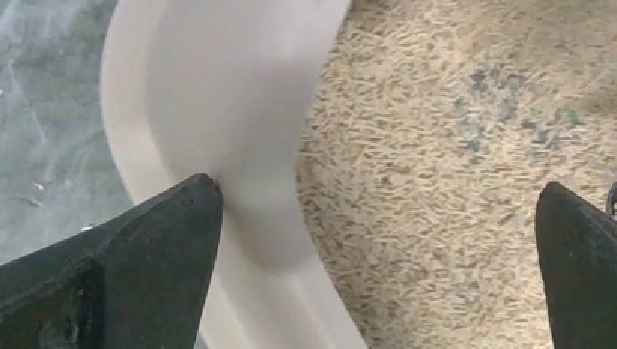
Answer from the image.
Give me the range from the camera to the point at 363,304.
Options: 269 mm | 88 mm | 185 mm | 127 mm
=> 269 mm
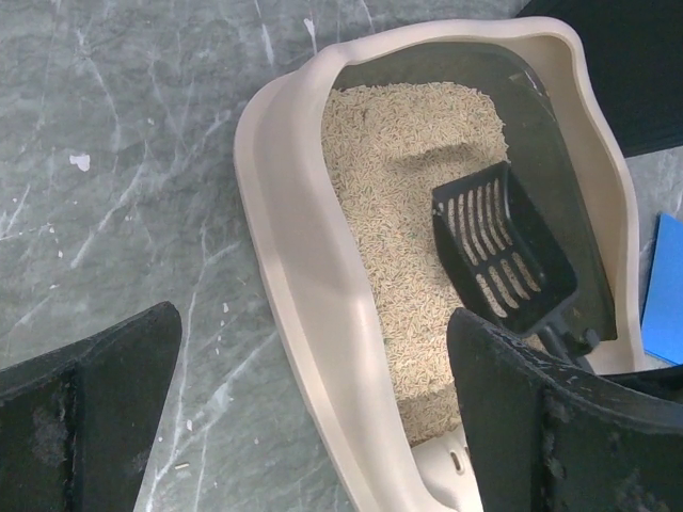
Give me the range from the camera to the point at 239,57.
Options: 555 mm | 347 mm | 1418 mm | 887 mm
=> 347 mm
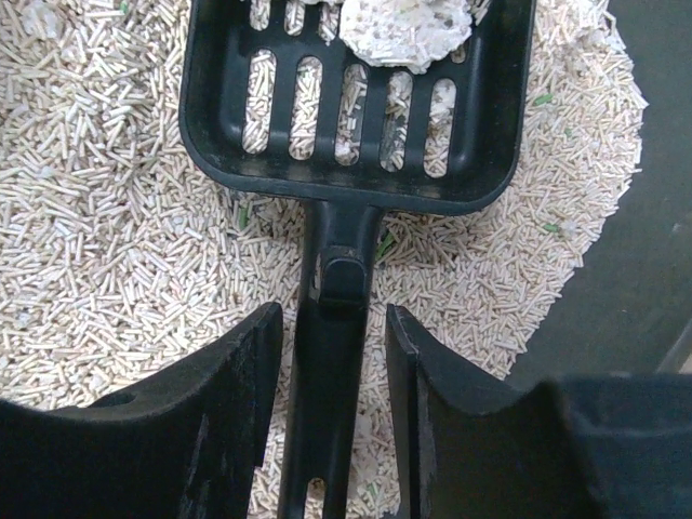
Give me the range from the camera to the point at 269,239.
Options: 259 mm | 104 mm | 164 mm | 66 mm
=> 164 mm
